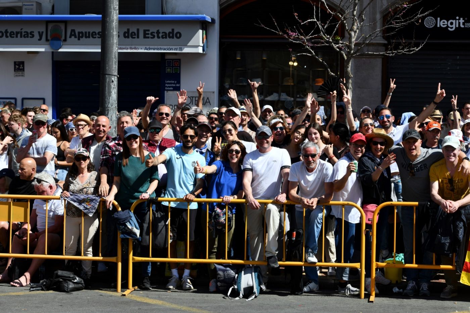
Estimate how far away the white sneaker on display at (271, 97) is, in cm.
1678.1
